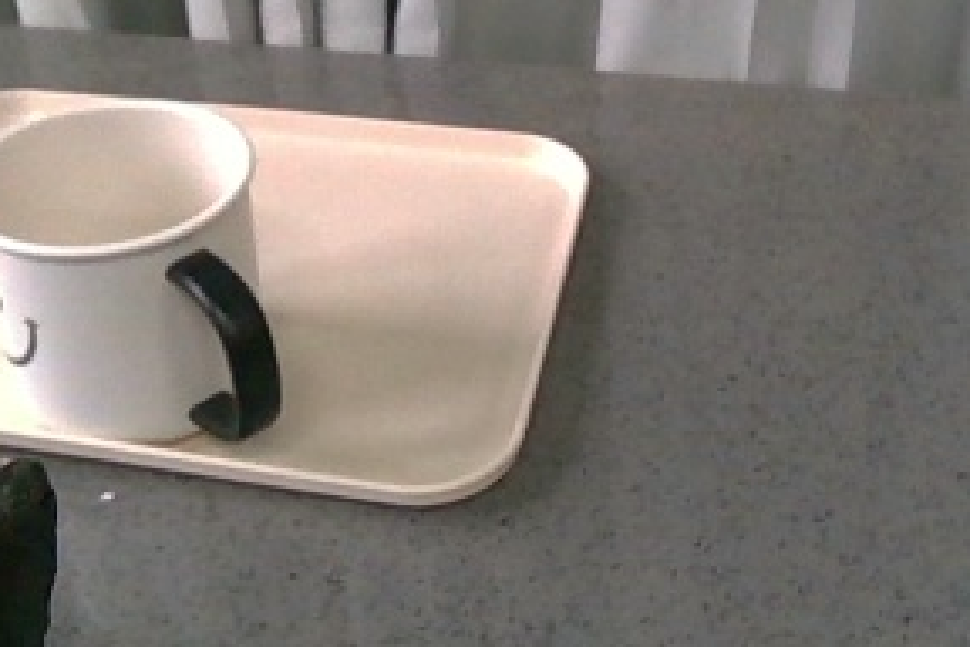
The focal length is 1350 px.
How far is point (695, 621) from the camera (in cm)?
39.0
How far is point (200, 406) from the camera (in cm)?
44.0
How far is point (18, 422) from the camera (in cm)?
46.0
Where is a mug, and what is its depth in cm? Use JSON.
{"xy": [109, 213], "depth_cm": 48.4}
